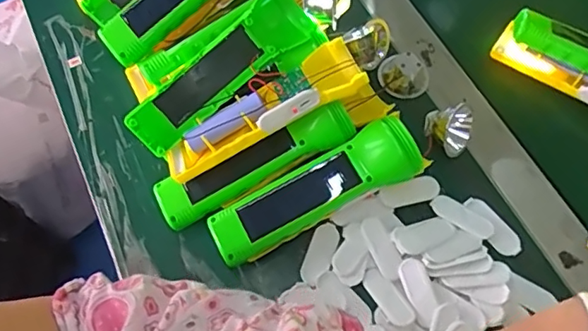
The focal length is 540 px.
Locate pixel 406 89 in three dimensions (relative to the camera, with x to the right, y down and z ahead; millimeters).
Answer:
(96, -66, 471)

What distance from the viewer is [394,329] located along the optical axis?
0.397 m

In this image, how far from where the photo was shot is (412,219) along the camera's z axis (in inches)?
17.09

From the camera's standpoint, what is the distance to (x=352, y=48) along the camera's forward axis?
41.7cm

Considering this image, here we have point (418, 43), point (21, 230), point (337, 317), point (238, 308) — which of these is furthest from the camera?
point (21, 230)

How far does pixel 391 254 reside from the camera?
0.418 meters

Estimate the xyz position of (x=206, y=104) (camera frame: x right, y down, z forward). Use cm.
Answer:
(-6.8, -4.8, 41.4)

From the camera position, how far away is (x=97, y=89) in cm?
47.9

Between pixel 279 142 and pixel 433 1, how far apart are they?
0.932 feet

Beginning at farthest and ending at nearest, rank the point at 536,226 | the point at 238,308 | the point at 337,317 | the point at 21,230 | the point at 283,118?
the point at 21,230 > the point at 536,226 > the point at 283,118 > the point at 238,308 > the point at 337,317

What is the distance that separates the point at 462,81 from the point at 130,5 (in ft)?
0.958

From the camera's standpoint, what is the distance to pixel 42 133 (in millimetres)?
955

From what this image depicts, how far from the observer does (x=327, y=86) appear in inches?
15.53

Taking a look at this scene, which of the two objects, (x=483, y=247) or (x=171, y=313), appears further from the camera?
(x=483, y=247)

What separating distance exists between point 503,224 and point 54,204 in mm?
836

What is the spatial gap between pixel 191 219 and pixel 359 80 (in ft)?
0.547

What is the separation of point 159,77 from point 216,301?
7.01 inches

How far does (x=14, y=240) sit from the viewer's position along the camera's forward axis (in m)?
0.910

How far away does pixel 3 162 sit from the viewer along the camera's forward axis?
38.13 inches

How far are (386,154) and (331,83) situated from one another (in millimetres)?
66

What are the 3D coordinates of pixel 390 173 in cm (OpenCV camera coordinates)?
(7.0, 0.5, 40.9)

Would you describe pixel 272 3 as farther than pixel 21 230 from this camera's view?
No
